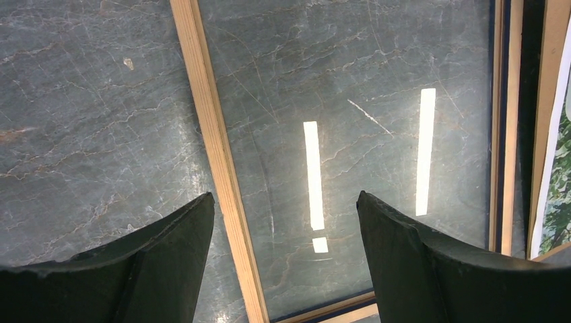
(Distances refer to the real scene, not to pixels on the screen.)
What's the length of the vector from the point at (287,139) to the point at (489,114)? roughly 24.3 centimetres
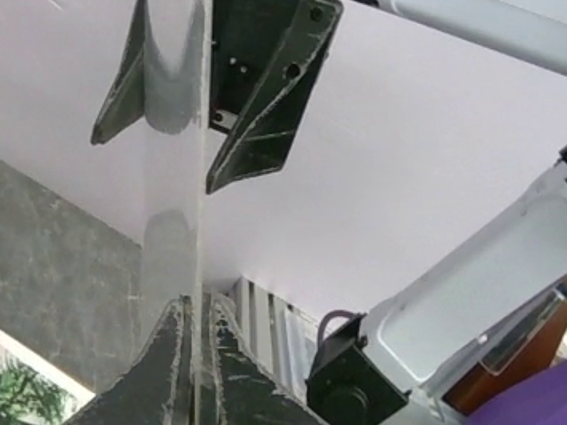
What's the length of the vector from the point at (297,43) to the point at (134,111)? roughly 10.0 centimetres
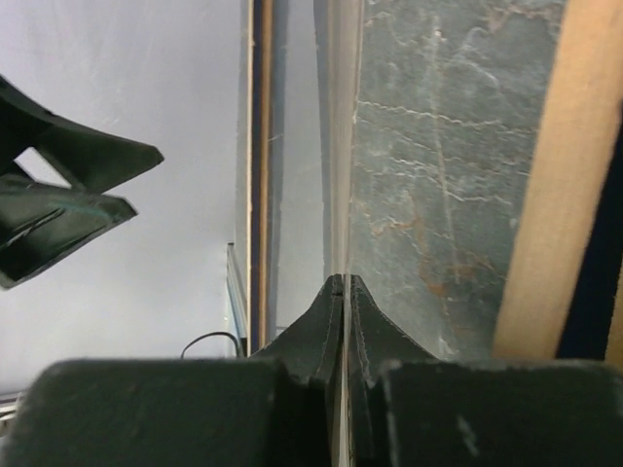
What's the length of the vector from the point at (201,312) to the point at (463,55)? roughly 76.0 centimetres
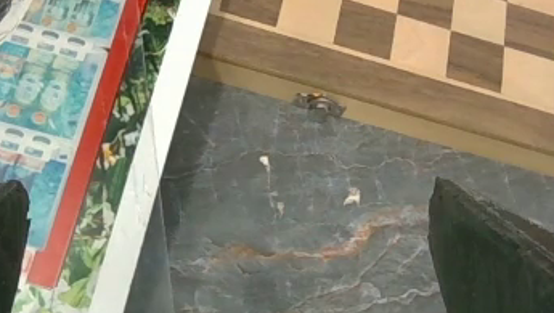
What's the length of the vector from the point at (97,105) to the point at (153,117)? roughly 2.6 centimetres
